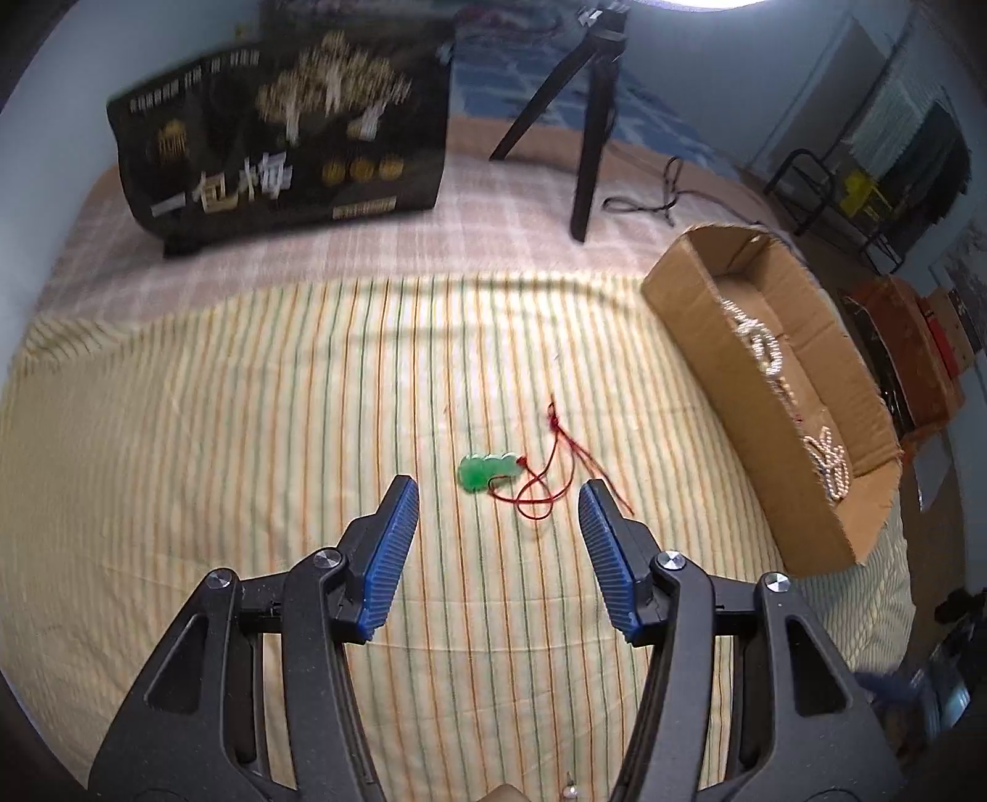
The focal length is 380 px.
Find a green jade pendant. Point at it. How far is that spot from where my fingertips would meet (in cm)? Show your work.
Where the fingertips would meet: at (493, 488), depth ≈ 13.1 cm
Green jade pendant: at (485, 473), depth ≈ 18.5 cm
Ahead = object depth - fingertip depth = 18.5 - 13.1 = 5.4 cm
Right of the fingertips ≈ -0.4 cm
Down from the fingertips ≈ 0.7 cm
Total distance = √(ahead² + right² + down²) = √(5.4² + (-0.4)² + 0.7²) = 5.5 cm
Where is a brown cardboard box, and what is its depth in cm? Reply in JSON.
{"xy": [691, 310], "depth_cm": 22.1}
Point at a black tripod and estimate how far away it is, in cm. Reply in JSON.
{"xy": [588, 122], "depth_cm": 23.2}
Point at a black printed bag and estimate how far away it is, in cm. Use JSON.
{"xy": [282, 134], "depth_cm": 17.3}
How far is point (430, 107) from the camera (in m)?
0.19
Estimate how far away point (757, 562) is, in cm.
18.9
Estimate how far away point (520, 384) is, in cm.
21.2
